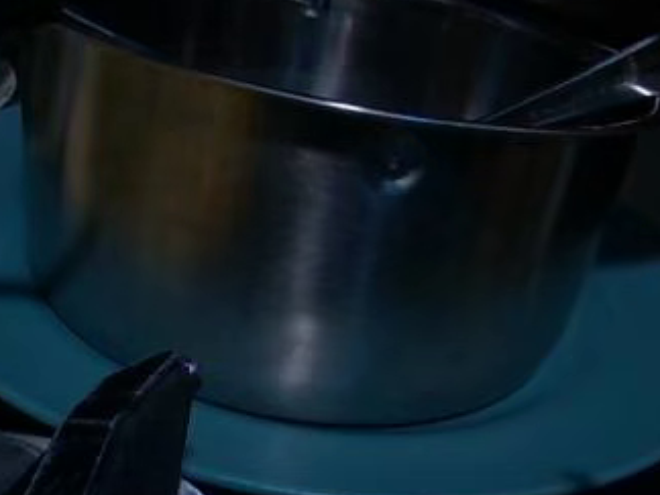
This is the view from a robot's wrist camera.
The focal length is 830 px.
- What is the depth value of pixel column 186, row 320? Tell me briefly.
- Its depth is about 0.170 m.
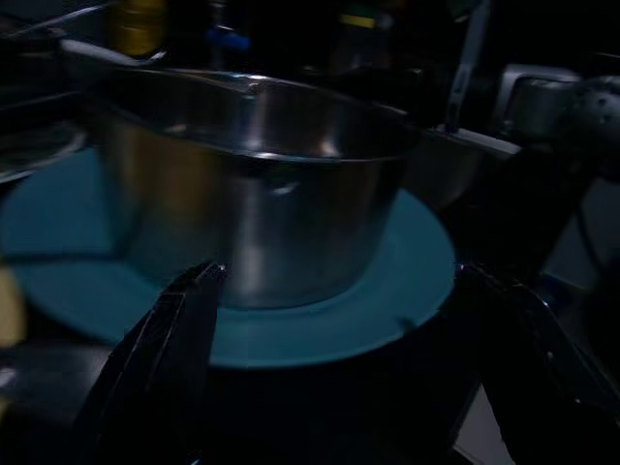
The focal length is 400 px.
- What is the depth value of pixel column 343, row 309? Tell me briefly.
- Its depth is about 0.169 m.
